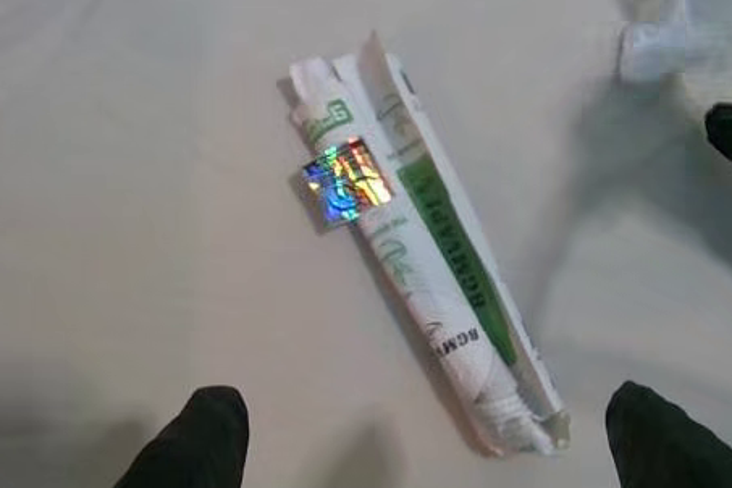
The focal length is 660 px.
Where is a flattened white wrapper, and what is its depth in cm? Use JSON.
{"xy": [419, 241], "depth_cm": 19.4}
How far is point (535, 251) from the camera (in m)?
0.202
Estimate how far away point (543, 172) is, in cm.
21.2
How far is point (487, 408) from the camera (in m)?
0.182
